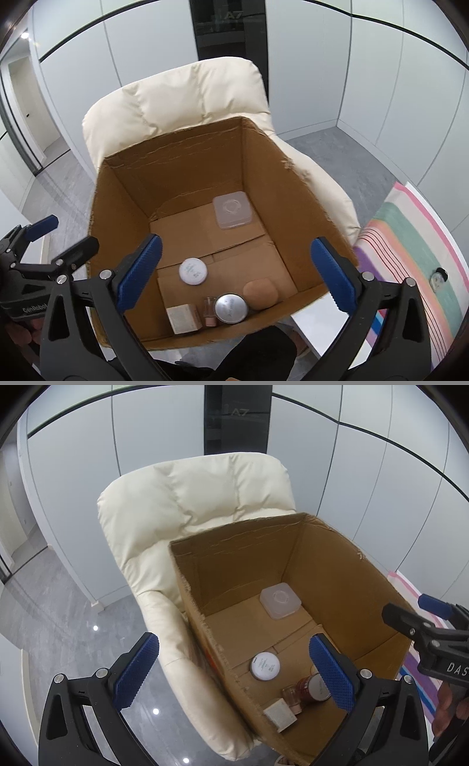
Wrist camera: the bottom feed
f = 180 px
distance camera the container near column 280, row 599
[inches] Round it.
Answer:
Roughly 16 inches from the viewpoint.
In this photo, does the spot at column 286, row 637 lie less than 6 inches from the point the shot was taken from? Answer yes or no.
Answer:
No
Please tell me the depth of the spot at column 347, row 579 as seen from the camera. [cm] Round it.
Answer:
Close to 29 centimetres.
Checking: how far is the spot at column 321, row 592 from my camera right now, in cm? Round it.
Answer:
Close to 36 centimetres.
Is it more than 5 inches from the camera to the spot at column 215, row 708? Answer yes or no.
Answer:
Yes
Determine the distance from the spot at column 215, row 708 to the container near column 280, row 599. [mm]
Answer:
Around 278 millimetres.
